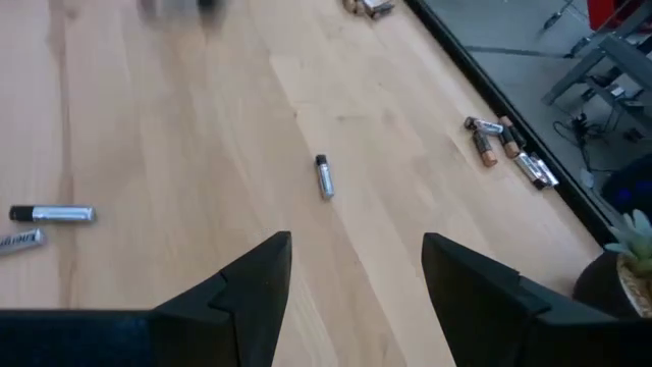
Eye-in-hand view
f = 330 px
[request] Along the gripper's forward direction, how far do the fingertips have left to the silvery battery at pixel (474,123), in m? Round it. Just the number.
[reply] 0.32
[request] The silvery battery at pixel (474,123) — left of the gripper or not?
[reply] no
